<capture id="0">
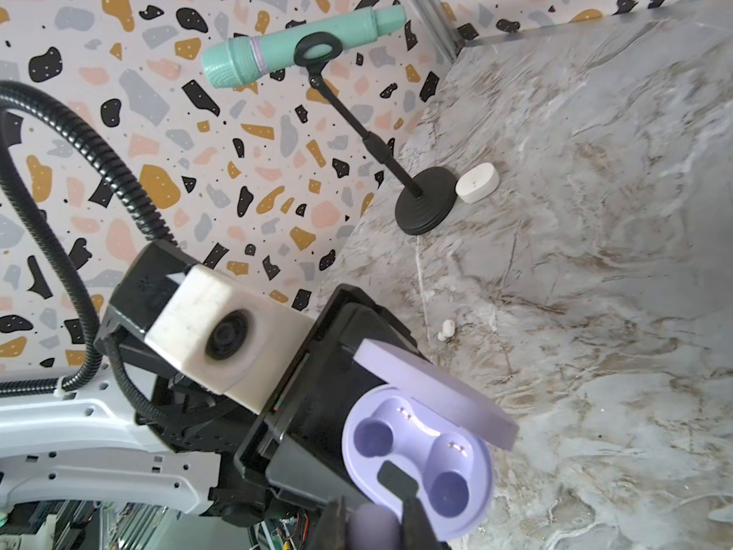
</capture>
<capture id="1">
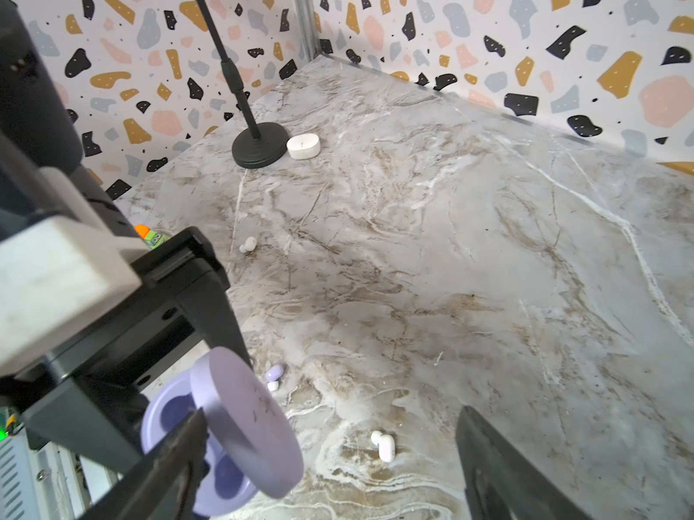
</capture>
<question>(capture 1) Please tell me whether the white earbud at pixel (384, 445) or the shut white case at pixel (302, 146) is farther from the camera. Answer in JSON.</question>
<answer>{"estimate": "shut white case"}</answer>
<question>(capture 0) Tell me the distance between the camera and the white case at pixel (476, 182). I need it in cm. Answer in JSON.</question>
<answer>{"estimate_cm": 54.7}</answer>
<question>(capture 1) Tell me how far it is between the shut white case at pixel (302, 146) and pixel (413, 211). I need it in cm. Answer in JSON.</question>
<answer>{"estimate_cm": 22.8}</answer>
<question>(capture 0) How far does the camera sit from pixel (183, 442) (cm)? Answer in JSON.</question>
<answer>{"estimate_cm": 27.9}</answer>
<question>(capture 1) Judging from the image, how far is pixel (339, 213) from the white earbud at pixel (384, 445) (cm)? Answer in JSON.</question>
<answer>{"estimate_cm": 29.4}</answer>
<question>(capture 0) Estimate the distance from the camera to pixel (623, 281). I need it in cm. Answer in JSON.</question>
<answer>{"estimate_cm": 37.9}</answer>
